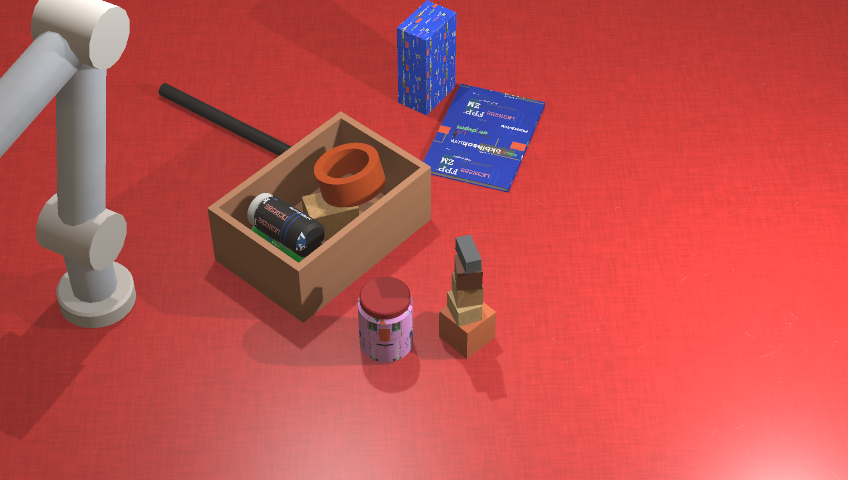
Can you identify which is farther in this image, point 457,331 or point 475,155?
point 475,155

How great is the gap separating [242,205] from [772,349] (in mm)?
856

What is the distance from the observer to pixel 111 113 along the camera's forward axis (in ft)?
8.992

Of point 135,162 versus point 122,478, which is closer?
point 122,478

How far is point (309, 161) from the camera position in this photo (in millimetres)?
2546

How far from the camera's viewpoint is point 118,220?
7.587 ft

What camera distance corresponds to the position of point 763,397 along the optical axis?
7.571 ft

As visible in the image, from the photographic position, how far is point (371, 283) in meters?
2.310

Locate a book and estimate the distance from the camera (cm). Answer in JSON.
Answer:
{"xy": [484, 137], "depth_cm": 268.3}

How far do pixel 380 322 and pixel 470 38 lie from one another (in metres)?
0.792

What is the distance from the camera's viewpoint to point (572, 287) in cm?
245.8

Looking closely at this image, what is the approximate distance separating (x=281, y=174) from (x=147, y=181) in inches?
10.54

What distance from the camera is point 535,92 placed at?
2.777 meters

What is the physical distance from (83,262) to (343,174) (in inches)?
18.35

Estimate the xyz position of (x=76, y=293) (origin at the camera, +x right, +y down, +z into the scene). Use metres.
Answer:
(-0.536, 0.083, 2.389)

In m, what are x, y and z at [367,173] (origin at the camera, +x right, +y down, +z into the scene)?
(-0.089, -0.105, 2.447)

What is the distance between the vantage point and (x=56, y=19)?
209.8 cm

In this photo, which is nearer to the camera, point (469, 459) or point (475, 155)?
point (469, 459)
